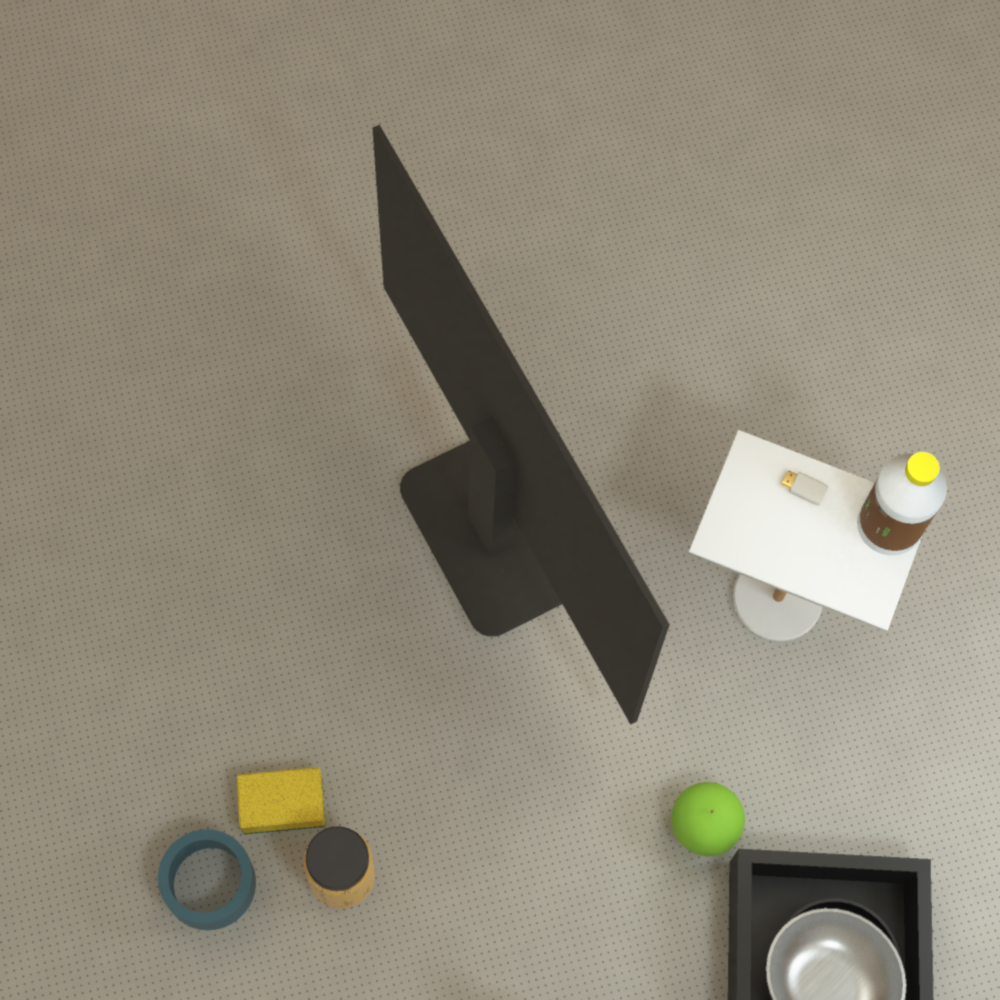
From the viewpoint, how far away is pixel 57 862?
2.22 metres

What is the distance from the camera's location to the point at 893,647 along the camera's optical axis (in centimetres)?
232.6

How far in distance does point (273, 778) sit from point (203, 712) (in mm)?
122

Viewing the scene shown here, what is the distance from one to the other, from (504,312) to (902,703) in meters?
0.64

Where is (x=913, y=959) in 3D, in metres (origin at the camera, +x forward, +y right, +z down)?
(2.161, 0.427, 0.475)

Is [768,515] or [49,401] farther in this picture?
[49,401]

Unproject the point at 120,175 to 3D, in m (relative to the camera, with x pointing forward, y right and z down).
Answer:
(2.509, -0.455, -0.389)

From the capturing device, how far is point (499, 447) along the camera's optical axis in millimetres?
2097

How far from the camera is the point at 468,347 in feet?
6.80

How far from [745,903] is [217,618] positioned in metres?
0.66

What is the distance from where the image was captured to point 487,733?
228.2cm

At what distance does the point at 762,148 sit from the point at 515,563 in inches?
24.25

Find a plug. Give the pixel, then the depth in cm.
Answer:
[805,487], 212.2 cm

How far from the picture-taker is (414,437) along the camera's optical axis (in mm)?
2401

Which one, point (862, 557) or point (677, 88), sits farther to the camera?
point (677, 88)

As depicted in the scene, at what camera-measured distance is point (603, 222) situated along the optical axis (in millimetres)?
2501

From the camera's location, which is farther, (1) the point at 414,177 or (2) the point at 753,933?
(1) the point at 414,177

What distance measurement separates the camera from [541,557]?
7.265 ft
